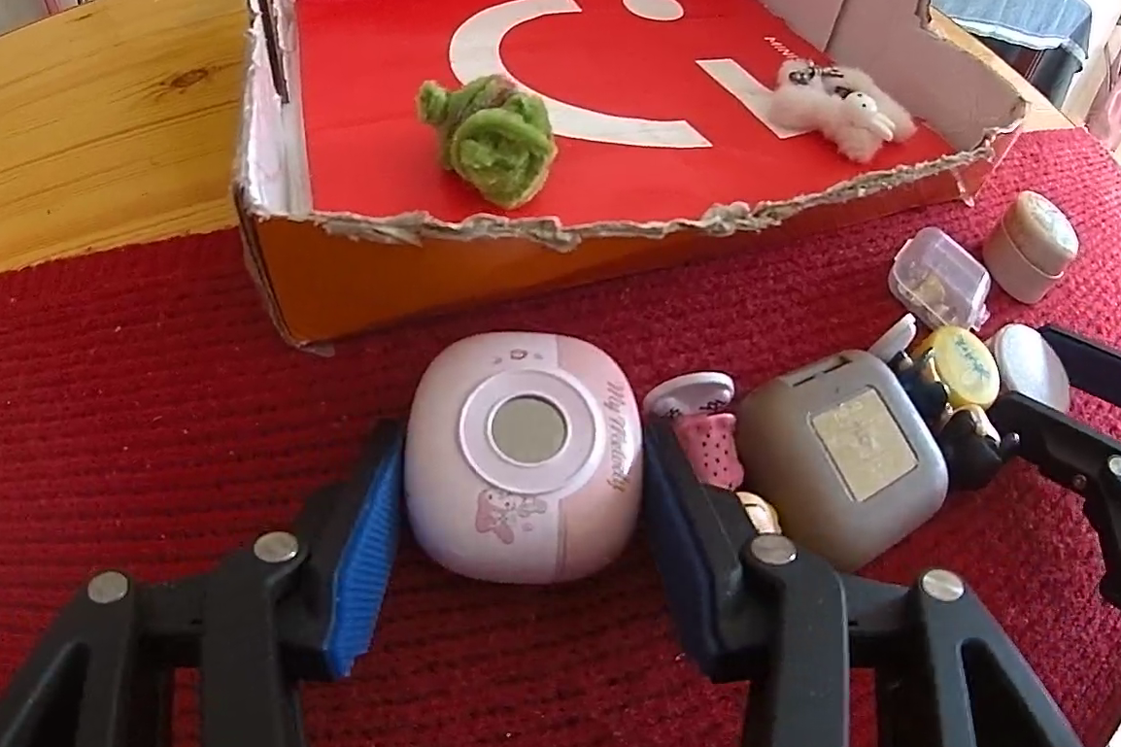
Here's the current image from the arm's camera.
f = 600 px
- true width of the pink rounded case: 4.2 cm.
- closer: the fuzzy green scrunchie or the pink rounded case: The pink rounded case.
